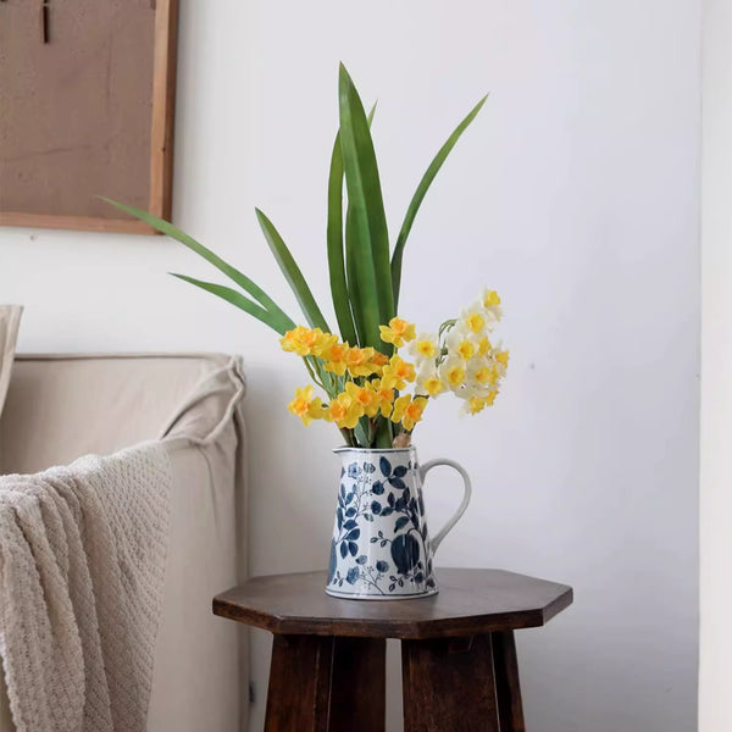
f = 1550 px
- Give me the depth of the flower bouquet @ (x=372, y=361). I need it in feet.
- approx. 5.5 feet
- Give me the depth of the pitcher handle. I need it in feet.
- approx. 5.8 feet
- Give me the depth of the green leaf @ (x=364, y=215). I need it in feet.
- approx. 5.7 feet
